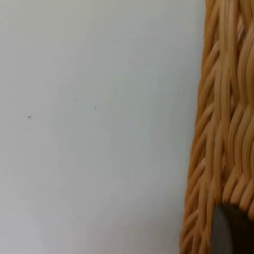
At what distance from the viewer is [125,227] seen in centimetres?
18.5

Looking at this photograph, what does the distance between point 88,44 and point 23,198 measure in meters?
0.084

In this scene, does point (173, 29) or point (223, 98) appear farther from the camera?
point (173, 29)

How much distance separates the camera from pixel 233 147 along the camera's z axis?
0.449 ft

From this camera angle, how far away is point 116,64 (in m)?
0.169

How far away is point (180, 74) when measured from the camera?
0.182 m

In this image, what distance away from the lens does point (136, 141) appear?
0.180 m

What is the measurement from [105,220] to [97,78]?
0.258 ft

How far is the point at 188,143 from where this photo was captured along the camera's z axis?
188 mm

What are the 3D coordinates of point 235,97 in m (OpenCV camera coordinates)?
(0.046, -0.013, 0.138)

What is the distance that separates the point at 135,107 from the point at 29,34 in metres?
0.064

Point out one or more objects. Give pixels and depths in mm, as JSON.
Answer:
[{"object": "bare counter", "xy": [63, 132], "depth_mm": 167}]

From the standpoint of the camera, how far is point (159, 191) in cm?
18.7

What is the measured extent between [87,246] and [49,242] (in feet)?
0.070

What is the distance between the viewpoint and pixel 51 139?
16.5cm

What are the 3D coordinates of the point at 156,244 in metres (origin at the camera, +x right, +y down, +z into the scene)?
(0.018, 0.069, 0.191)
